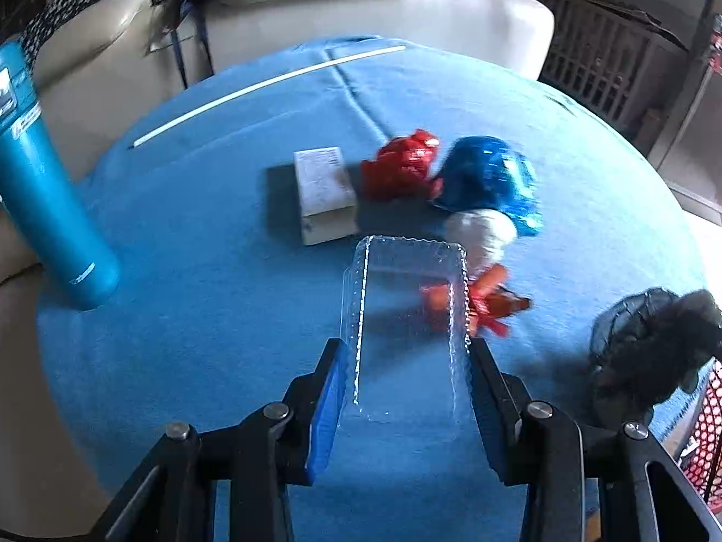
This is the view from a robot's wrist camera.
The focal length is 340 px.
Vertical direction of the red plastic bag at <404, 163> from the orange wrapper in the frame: up
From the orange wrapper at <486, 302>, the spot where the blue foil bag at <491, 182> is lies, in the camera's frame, 0.8 centimeters to the right, 8.5 centimeters up and 1.3 centimeters forward.
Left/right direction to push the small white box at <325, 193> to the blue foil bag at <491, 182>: right.
